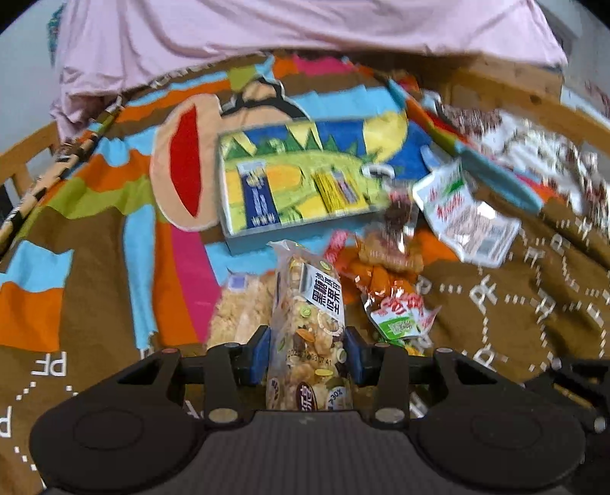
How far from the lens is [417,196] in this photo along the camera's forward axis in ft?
1.016

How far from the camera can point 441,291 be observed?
25.1cm

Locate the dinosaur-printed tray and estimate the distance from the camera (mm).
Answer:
[305,182], 403 mm

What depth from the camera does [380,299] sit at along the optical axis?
22.4 centimetres

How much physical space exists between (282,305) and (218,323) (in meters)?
0.094

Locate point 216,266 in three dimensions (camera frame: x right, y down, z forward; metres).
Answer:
(-0.098, 0.020, 0.303)

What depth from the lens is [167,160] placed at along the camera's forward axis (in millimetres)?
419

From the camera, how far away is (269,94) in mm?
511

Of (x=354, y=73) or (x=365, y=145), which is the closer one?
(x=365, y=145)

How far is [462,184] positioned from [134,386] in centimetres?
40.0

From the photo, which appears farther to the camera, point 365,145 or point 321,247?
point 365,145

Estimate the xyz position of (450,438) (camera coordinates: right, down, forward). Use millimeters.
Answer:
(31, 40, 45)

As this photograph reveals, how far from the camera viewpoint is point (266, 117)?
0.496 m

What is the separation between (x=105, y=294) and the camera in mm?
215

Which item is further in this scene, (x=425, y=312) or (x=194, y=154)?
(x=194, y=154)

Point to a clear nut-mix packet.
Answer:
(311, 325)

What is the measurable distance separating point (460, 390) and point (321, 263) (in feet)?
0.402

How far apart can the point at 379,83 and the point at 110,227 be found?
627 mm

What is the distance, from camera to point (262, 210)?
0.354m
